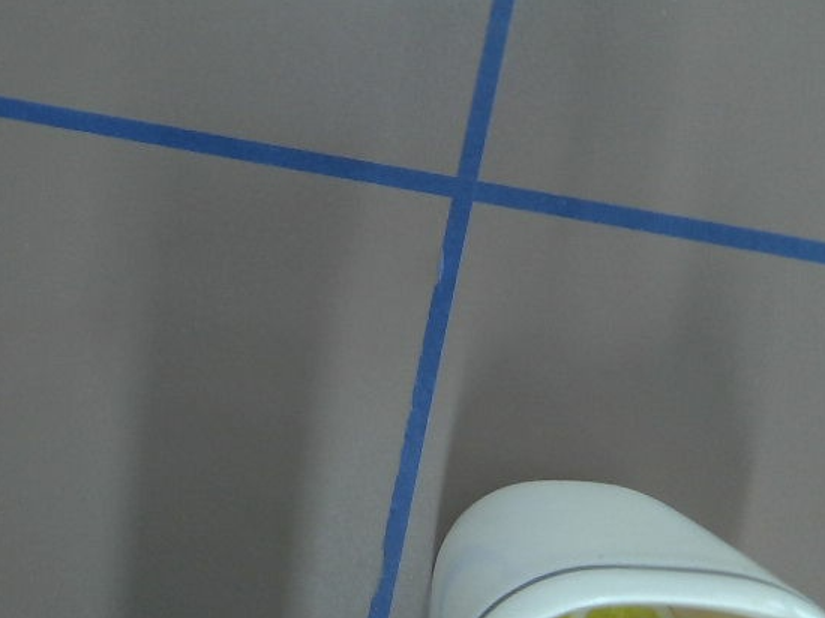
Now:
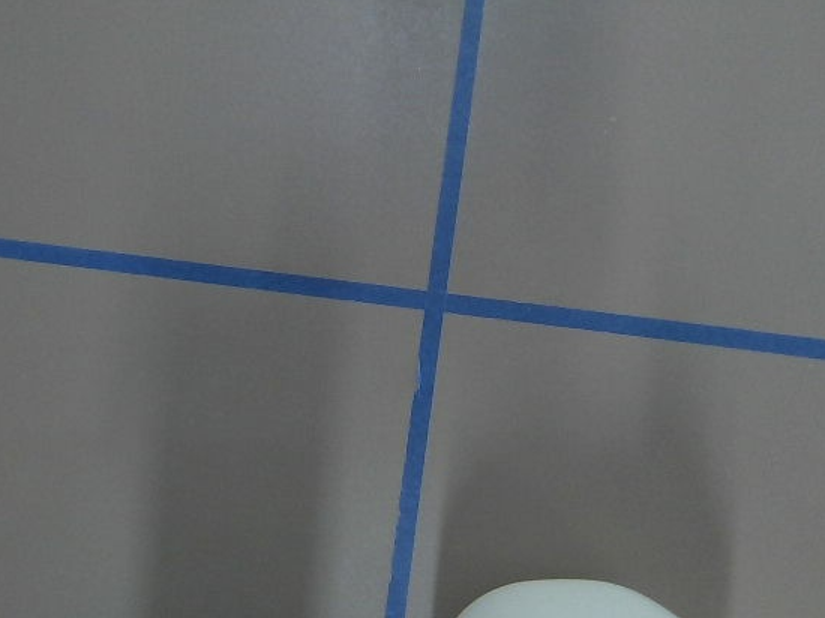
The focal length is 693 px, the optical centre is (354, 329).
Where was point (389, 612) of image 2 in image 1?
[394, 505]
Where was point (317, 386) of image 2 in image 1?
[333, 272]
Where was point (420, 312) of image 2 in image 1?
[448, 200]
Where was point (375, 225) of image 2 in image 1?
[405, 102]
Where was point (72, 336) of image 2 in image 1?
[79, 206]
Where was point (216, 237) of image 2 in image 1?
[234, 107]
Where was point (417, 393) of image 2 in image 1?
[438, 286]
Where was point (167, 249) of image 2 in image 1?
[181, 118]
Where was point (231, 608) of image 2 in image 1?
[236, 491]
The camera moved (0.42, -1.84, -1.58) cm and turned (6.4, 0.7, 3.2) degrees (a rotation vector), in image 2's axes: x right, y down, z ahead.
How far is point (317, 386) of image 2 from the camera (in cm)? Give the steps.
Match in image 1: (333, 272)
Lens distortion: small
Corrected for the turn = (333, 272) rotated by (-6.4, -0.7, -3.2) degrees = (324, 351)
Parallax in y = 351 - 386 = -35 px
Pixels from centre = 351 - 329 = 22 px
Depth = (focal length × move down - pixels from centre × move ahead) / parallax = (693 × (-1.84) - 22 × (-1.58)) / (-35) = (-1275.12 - (-34.76)) / (-35) = -1240.36 / (-35) = 35.4 cm
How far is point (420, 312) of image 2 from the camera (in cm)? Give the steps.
Match in image 1: (448, 200)
Lens distortion: small
Corrected for the turn = (448, 200) rotated by (-6.4, -0.7, -3.2) degrees = (433, 274)
Parallax in y = 274 - 312 = -38 px
Pixels from centre = 274 - 329 = -55 px
Depth = (focal length × move down - pixels from centre × move ahead) / parallax = (693 × (-1.84) - (-55) × (-1.58)) / (-38) = (-1275.12 - 86.9) / (-38) = -1362.02 / (-38) = 35.8 cm
